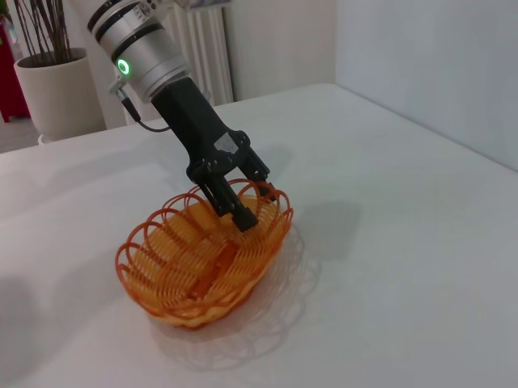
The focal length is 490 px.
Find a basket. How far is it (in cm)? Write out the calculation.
Position in the image: (189, 280)
Opposite edges: (140, 306), (277, 191)
Size in pixels = √((277 − 140)² + (306 − 191)²) = 179 px
Physical size ≈ 15.1 cm
Depth = focal length × physical size ÷ size in pixels = 490 × 15.1 ÷ 179 = 41.3 cm
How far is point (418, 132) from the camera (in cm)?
64.3
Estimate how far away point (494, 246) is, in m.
0.423
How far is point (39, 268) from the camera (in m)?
0.456
